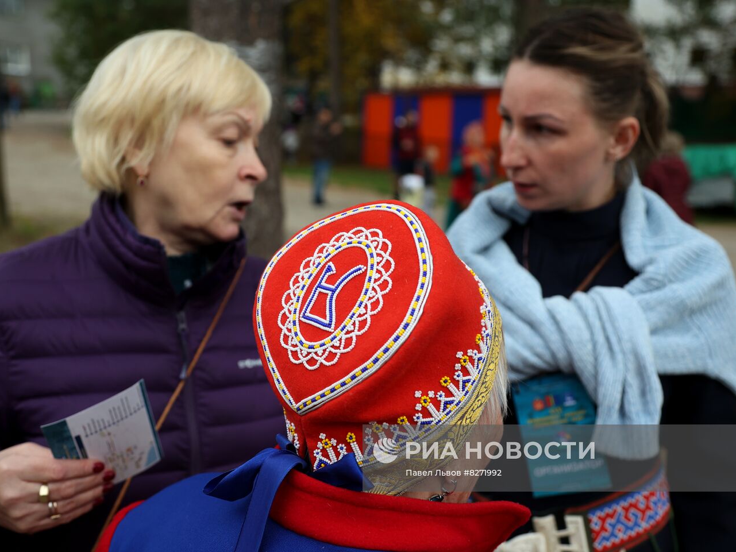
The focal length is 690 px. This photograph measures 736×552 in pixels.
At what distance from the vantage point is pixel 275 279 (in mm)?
1067

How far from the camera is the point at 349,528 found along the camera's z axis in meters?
1.03

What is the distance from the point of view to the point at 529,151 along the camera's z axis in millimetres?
1849

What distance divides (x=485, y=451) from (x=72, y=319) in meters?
1.12

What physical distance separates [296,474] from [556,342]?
90 cm

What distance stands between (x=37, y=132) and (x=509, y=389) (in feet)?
85.2

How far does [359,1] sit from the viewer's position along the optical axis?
83.0 ft

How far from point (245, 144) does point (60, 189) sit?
1275 centimetres

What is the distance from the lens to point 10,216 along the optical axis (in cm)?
968

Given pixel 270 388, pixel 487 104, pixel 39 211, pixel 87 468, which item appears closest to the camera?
pixel 87 468

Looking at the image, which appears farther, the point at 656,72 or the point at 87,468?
the point at 656,72

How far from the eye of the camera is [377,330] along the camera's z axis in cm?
97

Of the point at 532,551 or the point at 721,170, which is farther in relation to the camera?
the point at 721,170

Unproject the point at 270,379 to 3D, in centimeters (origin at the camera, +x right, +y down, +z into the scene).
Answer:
(-15, 16, 106)

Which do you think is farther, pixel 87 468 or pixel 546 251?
pixel 546 251

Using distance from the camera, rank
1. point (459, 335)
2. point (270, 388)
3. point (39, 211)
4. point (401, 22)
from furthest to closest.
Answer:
point (401, 22)
point (39, 211)
point (270, 388)
point (459, 335)

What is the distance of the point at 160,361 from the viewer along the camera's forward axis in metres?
1.77

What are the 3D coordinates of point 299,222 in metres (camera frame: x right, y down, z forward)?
(-1.14, -0.90, 11.61)

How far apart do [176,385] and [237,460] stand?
0.84 ft

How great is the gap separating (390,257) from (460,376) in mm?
204

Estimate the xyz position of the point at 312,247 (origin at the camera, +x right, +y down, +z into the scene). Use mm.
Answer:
(-84, -43, 1062)

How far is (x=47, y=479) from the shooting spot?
61.1 inches

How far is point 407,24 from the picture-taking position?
86.2ft
